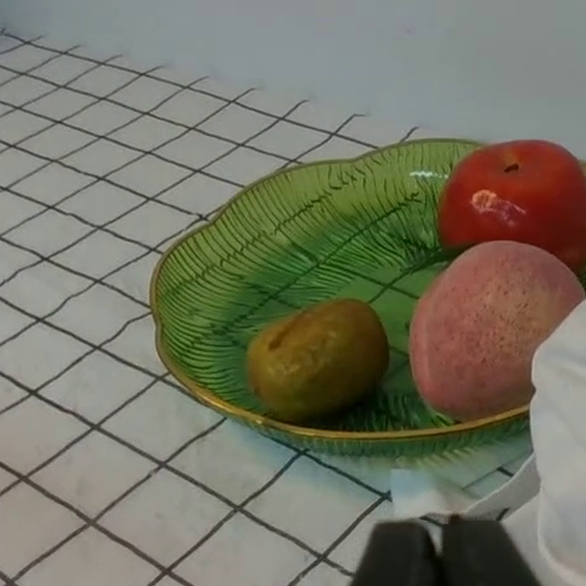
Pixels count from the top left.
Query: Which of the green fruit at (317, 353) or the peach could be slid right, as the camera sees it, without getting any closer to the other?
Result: The peach.
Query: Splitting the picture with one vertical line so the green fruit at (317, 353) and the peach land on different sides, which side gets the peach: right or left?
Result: Right.
